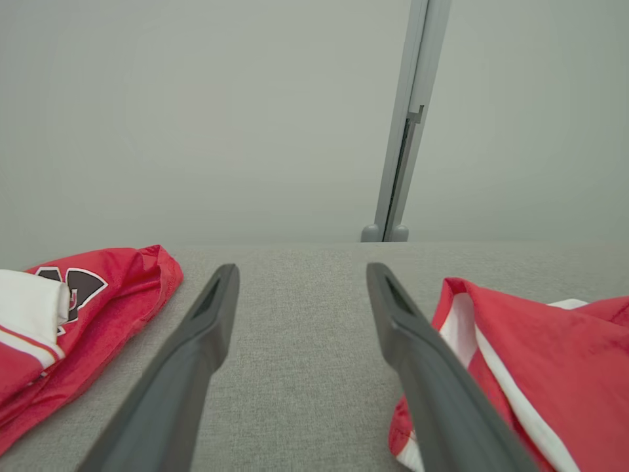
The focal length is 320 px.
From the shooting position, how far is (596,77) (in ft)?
2.144

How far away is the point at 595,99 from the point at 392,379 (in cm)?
80.7

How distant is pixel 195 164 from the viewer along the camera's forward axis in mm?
654

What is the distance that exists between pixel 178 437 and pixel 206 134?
643 mm

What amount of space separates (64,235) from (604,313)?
89.9cm

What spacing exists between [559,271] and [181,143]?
25.50 inches

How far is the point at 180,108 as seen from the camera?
0.604 metres

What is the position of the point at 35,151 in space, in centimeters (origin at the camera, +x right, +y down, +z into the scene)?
(-53.9, -16.5, 60.3)

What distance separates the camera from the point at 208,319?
79mm

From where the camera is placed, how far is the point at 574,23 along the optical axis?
0.603 metres

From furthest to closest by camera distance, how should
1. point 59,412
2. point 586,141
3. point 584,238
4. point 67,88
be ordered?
point 584,238
point 586,141
point 67,88
point 59,412

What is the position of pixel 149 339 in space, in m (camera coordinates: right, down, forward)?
(-0.130, 0.082, 0.246)

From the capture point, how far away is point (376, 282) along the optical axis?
0.096 m

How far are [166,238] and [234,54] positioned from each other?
1.325 ft

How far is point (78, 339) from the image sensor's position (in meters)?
0.225

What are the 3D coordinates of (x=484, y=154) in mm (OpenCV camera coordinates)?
(372, -178, 708)

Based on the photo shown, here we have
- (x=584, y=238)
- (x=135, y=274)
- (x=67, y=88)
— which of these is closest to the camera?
(x=135, y=274)

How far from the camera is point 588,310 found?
241mm

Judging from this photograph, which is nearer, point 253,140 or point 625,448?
point 625,448

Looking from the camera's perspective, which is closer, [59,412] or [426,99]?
[59,412]

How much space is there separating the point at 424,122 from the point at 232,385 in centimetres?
62.8

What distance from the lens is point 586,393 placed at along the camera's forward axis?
0.580 ft

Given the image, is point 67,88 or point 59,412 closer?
point 59,412
